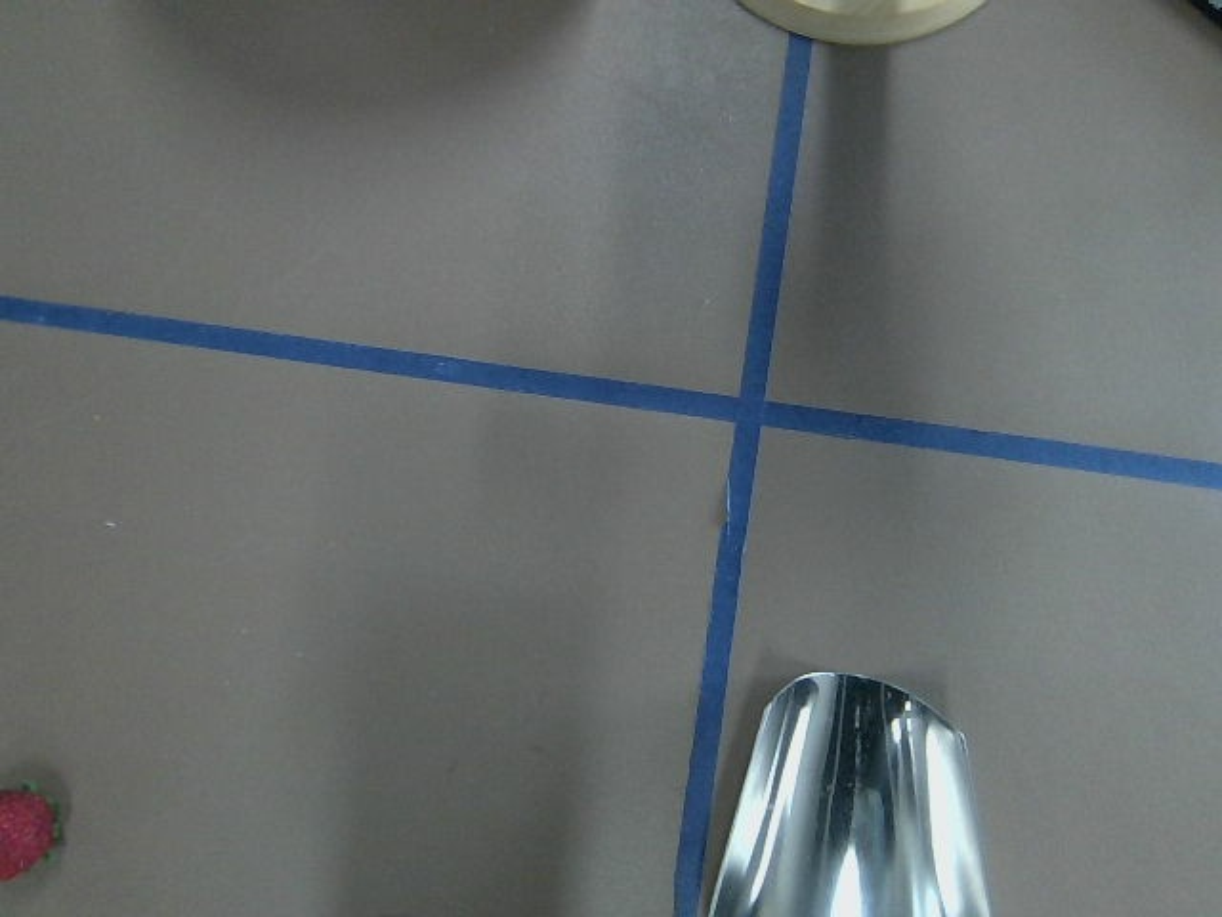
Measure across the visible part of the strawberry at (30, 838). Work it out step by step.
Physical size ≈ 3.0 cm
Edges: (30, 786), (30, 868)
Apparent size = 868 − 786 = 82 px
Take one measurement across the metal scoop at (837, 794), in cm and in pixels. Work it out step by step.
Physical size ≈ 8.2 cm
Edges: (741, 794), (972, 794)
Apparent size = 972 − 741 = 231 px
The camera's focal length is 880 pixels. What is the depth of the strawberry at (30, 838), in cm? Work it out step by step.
Distance from the camera = focal length × physical size / apparent size = 880 × 3.0 / 82 = 32.2 cm
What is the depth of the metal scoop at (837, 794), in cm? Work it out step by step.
Distance from the camera = focal length × physical size / apparent size = 880 × 8.2 / 231 = 31.2 cm
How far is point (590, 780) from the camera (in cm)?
32.9
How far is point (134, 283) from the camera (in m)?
0.356
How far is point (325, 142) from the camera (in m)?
0.361
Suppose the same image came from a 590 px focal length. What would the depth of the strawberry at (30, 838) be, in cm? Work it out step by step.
Distance from the camera = focal length × physical size / apparent size = 590 × 3.0 / 82 = 21.6 cm
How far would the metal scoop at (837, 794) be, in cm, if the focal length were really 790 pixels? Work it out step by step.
Distance from the camera = focal length × physical size / apparent size = 790 × 8.2 / 231 = 28.0 cm
